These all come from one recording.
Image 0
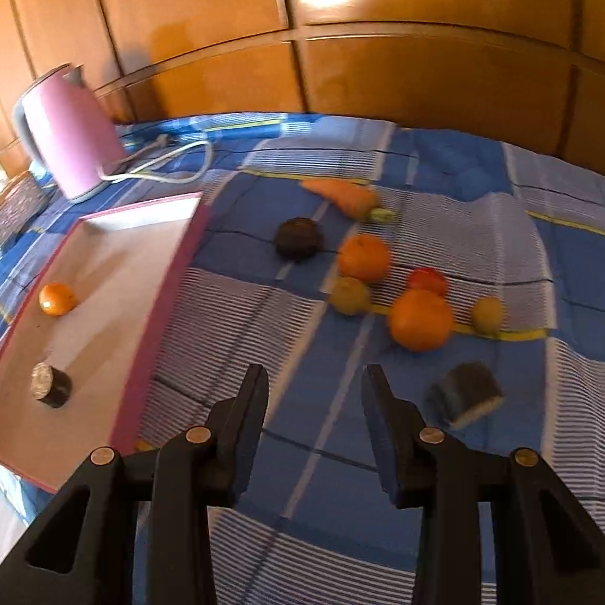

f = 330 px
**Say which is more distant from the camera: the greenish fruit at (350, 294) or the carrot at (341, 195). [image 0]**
The carrot.

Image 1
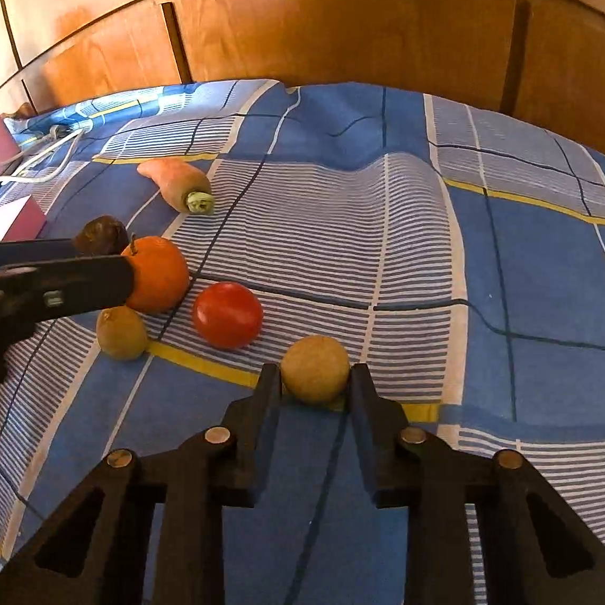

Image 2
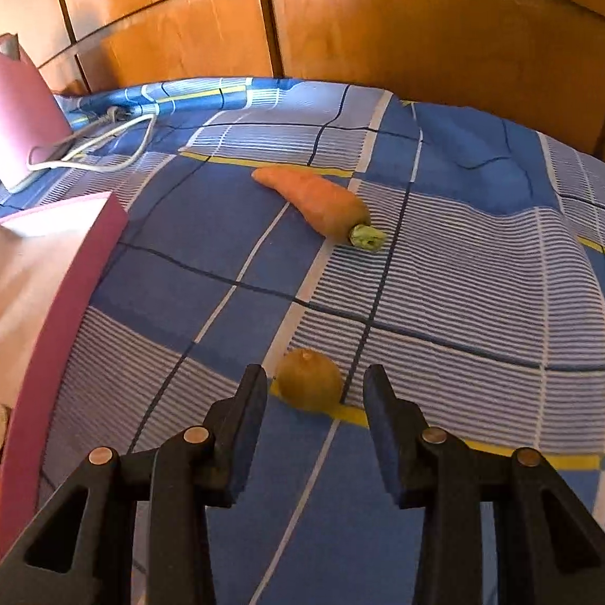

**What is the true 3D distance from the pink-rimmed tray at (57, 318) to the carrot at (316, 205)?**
Roughly 16.4 centimetres.

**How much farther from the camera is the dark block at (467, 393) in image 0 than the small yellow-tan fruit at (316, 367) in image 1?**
4.0 centimetres.

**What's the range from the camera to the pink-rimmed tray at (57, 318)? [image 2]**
Roughly 14.0 centimetres.

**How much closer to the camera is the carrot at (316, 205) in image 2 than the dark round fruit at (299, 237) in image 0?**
8.2 centimetres.

